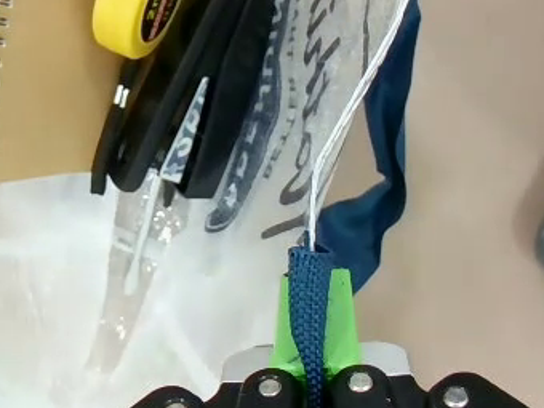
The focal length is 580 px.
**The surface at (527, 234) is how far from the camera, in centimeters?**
34.1

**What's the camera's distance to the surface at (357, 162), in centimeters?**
34.4

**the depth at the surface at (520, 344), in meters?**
0.345

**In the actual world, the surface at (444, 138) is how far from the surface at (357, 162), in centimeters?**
5.5

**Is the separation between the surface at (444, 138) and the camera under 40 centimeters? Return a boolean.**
True

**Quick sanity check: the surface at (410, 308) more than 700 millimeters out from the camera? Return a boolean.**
False

